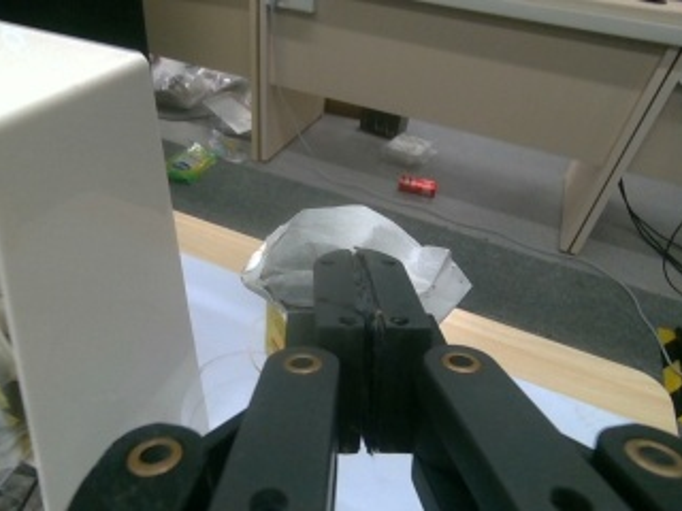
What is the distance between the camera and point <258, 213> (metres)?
Approximately 1.537 metres.
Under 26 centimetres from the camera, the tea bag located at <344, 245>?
yes
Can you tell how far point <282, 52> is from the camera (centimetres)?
About 151.9 centimetres.
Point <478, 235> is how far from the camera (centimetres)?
About 157.2 centimetres.
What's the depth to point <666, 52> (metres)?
Looks like 1.173 metres.
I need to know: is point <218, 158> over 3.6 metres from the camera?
no
